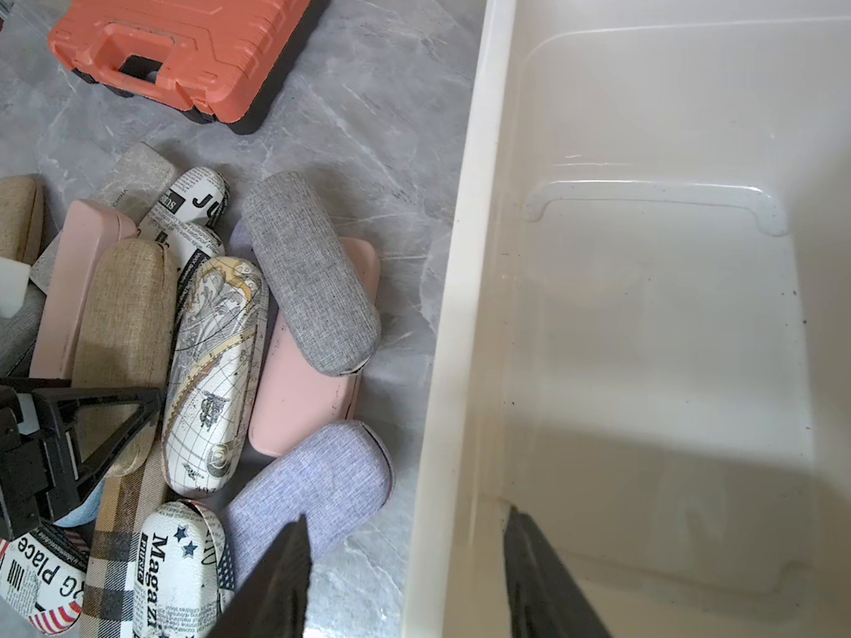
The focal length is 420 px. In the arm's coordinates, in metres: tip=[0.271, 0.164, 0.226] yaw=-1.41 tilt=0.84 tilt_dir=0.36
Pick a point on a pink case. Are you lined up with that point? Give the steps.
Pink case: at (302, 398)
Where the gripper would land, going straight down: (424, 525)
Error right in the image ≈ -0.111 m
Error up in the image ≈ 0.061 m
Image right, in the arm's axes = (cos(yaw), sin(yaw)) = (cos(-1.41), sin(-1.41)) = (0.160, -0.987)
Image up, in the arm's axes = (-sin(yaw), cos(yaw)) = (0.987, 0.160)
Move = error right × image right + error up × image up = -0.111 × (0.160, -0.987) + 0.061 × (0.987, 0.160) = (0.042, 0.119) m
Goal = tip + move = (0.271, 0.164) + (0.042, 0.119) = (0.313, 0.283) m
Distance to move = √(0.042² + 0.119²) = 0.126 m
Lined up (within 0.02 m)? 0.126 ≥ 0.02, so no
